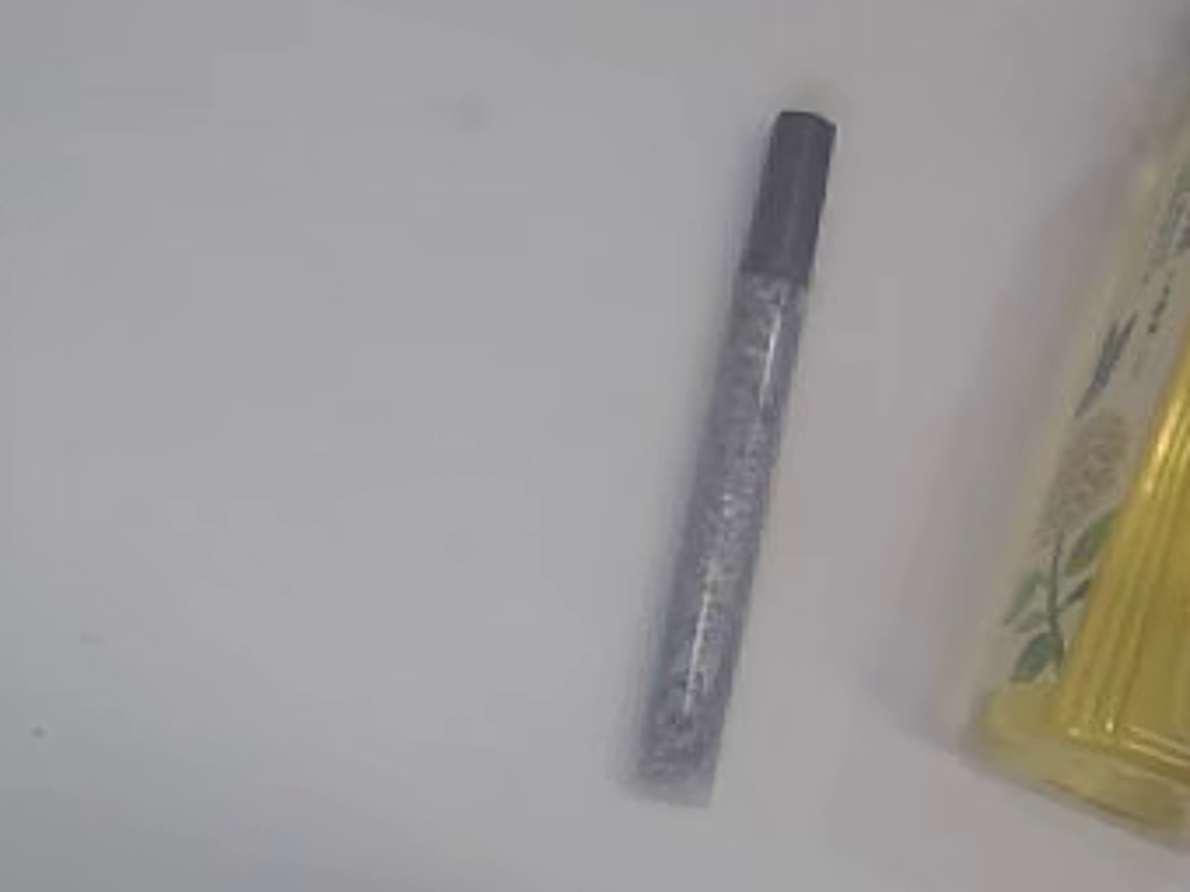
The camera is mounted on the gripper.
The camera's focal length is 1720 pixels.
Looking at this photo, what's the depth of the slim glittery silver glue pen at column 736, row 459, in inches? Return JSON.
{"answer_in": 12}
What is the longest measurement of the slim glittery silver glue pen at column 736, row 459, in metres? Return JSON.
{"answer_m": 0.13}
